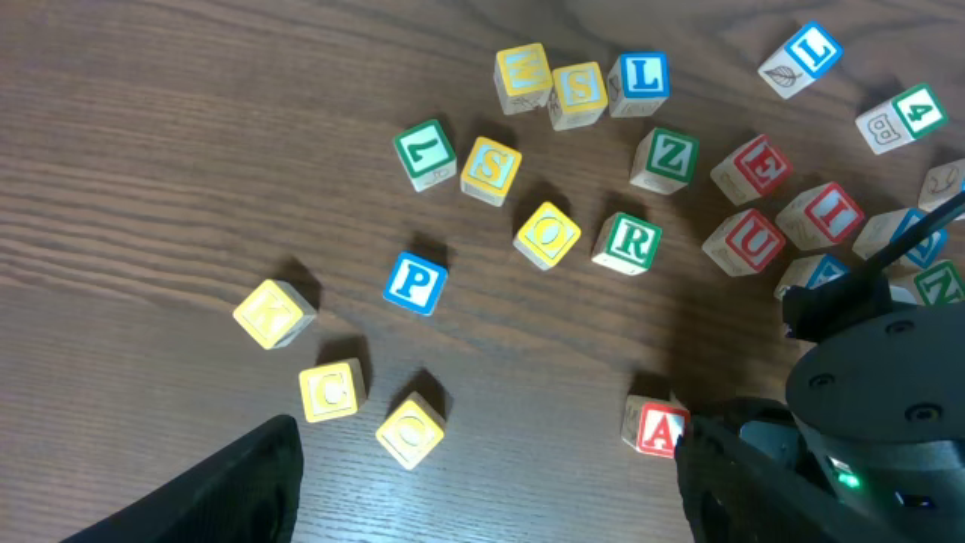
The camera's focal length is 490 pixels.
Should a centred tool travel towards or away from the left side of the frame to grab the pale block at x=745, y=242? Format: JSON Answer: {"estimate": "away from"}
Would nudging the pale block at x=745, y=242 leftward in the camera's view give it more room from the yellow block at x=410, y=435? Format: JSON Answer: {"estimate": "no"}
